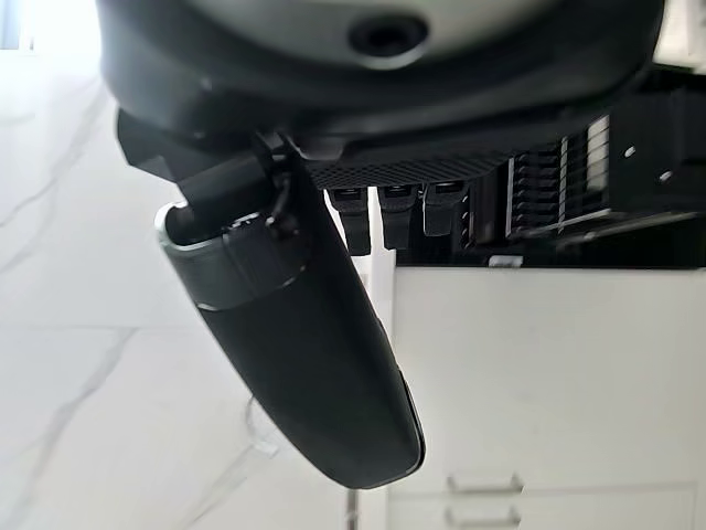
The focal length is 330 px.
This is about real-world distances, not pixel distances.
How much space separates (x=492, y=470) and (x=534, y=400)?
0.479 ft

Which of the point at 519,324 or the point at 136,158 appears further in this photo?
the point at 519,324

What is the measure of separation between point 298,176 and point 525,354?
2.102ft

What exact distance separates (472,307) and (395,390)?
53.9 cm

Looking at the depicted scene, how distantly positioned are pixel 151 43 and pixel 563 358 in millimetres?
712

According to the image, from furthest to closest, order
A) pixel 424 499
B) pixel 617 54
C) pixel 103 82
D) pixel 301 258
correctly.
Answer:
pixel 103 82 → pixel 424 499 → pixel 301 258 → pixel 617 54

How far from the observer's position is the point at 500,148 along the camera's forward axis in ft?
0.191

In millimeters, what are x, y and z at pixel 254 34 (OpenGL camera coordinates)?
(-12, 29, -40)

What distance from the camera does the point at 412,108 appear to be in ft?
0.159

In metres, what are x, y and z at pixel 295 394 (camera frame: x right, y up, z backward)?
(-0.013, -0.028, -0.077)

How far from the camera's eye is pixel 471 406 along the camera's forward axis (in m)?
0.587

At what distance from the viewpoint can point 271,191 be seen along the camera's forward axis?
61 mm

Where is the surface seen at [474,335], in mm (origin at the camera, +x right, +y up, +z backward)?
(218, -104, -589)

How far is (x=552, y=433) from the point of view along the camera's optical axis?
597 millimetres

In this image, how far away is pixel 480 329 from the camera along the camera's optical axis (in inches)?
23.20

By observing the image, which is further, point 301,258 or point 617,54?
point 301,258

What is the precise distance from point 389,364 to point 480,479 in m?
0.641

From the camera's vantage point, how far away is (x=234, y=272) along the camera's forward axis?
0.203ft

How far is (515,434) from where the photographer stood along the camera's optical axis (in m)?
0.593

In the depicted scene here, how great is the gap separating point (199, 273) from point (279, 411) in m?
0.039

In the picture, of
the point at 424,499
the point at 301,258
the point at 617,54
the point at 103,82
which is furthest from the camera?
the point at 103,82

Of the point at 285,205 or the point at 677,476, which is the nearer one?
the point at 285,205

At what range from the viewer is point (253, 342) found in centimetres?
7.0
